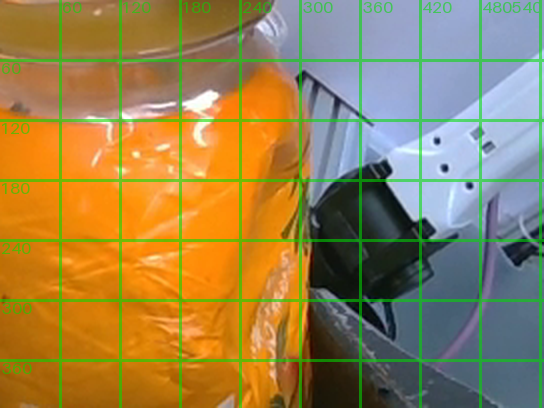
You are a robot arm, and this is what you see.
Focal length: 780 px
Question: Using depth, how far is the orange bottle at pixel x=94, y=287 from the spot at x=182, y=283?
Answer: 0.9 centimetres.

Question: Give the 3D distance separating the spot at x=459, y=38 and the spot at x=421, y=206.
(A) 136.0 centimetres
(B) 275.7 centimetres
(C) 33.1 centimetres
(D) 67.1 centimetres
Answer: (C)

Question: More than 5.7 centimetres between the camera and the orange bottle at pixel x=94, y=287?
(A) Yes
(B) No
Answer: (A)

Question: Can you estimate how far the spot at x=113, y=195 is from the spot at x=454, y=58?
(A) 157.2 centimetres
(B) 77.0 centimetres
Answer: (B)

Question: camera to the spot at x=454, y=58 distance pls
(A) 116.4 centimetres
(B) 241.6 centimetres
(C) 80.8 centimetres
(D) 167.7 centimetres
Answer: (C)

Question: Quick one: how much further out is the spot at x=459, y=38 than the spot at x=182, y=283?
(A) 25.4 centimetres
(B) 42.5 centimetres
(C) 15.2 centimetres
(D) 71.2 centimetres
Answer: (D)

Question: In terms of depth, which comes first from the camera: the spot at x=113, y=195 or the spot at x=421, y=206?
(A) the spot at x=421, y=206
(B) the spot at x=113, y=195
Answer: (B)

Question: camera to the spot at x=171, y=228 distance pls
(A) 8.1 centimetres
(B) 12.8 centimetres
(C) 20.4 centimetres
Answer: (A)

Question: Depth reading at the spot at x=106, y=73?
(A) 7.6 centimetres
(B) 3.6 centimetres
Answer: (A)

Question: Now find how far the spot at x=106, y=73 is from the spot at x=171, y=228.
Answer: 1.7 centimetres.

